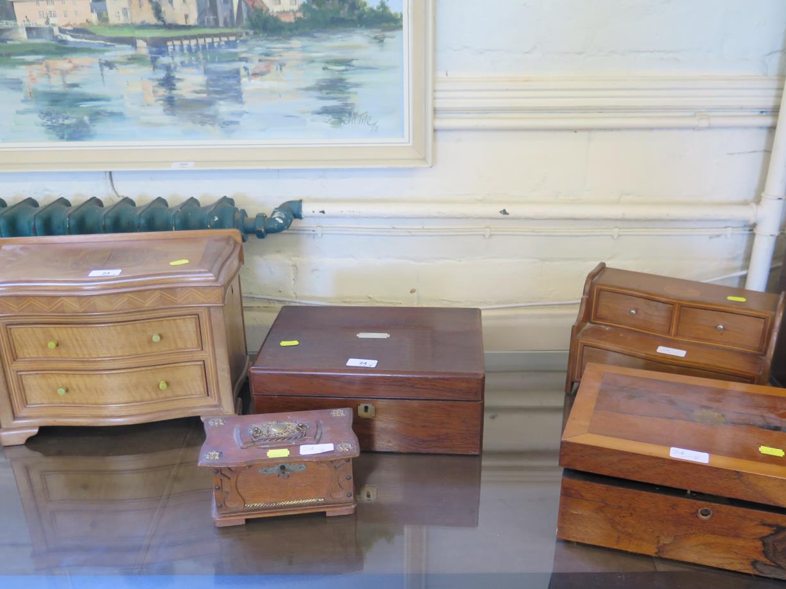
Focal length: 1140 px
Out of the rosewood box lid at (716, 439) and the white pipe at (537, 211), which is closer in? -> The rosewood box lid, I think.
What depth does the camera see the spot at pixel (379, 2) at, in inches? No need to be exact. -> Roughly 56 in from the viewpoint.
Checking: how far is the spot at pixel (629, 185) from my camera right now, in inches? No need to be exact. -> Approximately 60 in.
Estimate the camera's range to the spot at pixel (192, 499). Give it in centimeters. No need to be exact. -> Roughly 127 cm.
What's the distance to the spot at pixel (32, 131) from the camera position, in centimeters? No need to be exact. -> About 149 cm.
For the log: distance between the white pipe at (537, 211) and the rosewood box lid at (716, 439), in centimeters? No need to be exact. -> I get 47 cm.
